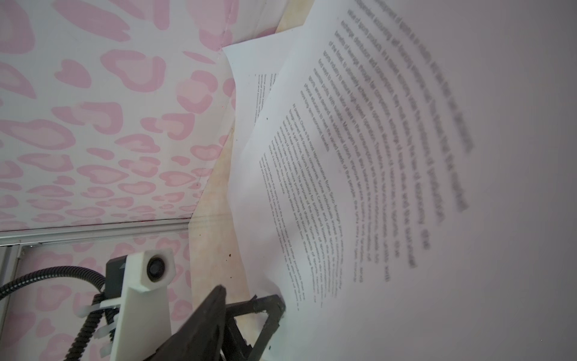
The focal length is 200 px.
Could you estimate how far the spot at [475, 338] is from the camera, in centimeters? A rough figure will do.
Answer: 8 centimeters or so.
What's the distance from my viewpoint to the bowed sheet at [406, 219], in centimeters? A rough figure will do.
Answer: The camera is 10 centimeters from the bowed sheet at [406, 219].
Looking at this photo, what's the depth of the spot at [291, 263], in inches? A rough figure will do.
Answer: That's 7 inches.
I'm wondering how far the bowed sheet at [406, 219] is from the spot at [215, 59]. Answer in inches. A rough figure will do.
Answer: The distance is about 11 inches.
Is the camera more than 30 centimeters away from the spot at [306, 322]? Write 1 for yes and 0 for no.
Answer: 0
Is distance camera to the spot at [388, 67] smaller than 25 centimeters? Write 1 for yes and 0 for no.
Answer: 1
